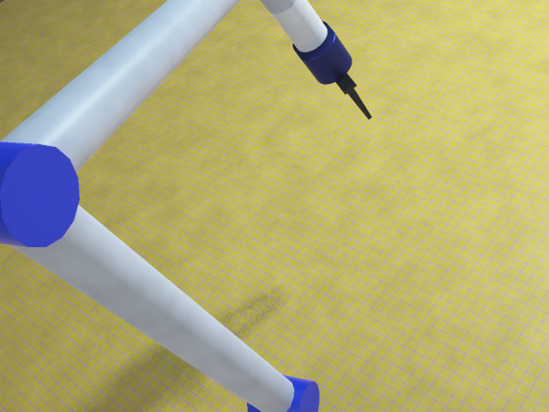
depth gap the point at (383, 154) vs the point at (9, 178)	91.7 cm.
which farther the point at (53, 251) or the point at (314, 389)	The point at (314, 389).
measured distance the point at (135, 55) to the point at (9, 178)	19.1 cm.
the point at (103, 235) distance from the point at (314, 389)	44.2 cm.
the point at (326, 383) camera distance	101.5 cm.
